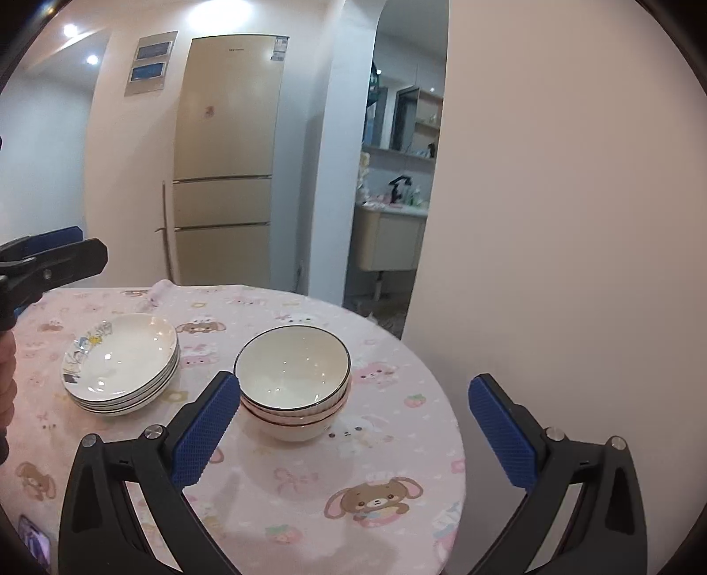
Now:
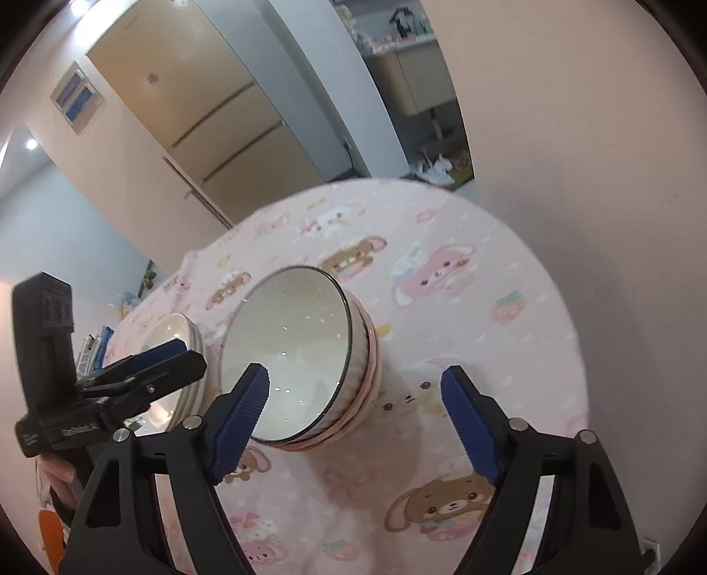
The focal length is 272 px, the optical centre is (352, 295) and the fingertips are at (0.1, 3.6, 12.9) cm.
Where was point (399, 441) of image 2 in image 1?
[338, 457]
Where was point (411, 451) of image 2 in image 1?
[346, 464]
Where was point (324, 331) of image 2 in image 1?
[312, 372]
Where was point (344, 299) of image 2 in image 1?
[348, 350]
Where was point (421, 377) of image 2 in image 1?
[356, 424]
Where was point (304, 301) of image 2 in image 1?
[311, 349]
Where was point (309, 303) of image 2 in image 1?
[314, 351]
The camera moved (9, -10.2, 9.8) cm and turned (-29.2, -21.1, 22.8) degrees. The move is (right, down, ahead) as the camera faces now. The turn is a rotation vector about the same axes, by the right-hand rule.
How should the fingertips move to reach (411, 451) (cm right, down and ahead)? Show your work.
Match in image 1: (346, 464)
Lens distortion: significant, but it mostly cancels in the depth
Without the rotation = (346, 464) rotated by (29.2, 21.1, -22.8) degrees = (480, 287)
Shift in y = 287 - 451 = -164 px
Pixels from centre = 287 - 295 = -8 px
Depth = (focal length * move down - pixels from centre * move ahead) / shift = (272 * (-10.2) - (-8) * 9.8) / (-164) = (-2774.4 - (-78.4)) / (-164) = -2696 / (-164) = 16.4 cm
Right of the camera ≈ 4.1 cm
Down from the camera ≈ 10.8 cm
From the fingertips = (right, down, depth) - fingertips = (4.1, 10.8, 16.4) - (0.1, 3.6, 12.9) = (4.0, 7.2, 3.5) cm
Between the fingers? no
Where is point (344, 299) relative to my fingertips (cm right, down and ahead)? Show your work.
Match in image 1: (348, 350)
Lens distortion: small
Without the rotation = (348, 350) rotated by (29.2, 21.1, -22.8) degrees = (448, 183)
Shift in y = 183 - 299 = -116 px
Pixels from centre = 183 - 295 = -112 px
Depth = (focal length * move down - pixels from centre * move ahead) / shift = (272 * (-10.2) - (-112) * 9.8) / (-116) = (-2774.4 - (-1097.6)) / (-116) = -1676.8 / (-116) = 14.5 cm
Right of the camera = (x - centre x) * depth / focal length = (344 - 352) * 14.5 / 272 = -0.4 cm
Down from the camera = (y - centre y) * depth / focal length = (299 - 295) * 14.5 / 272 = 0.2 cm
From the fingertips = (right, down, depth) - fingertips = (-0.4, 0.2, 14.5) - (0.1, 3.6, 12.9) = (-0.5, -3.4, 1.6) cm
Between the fingers? no
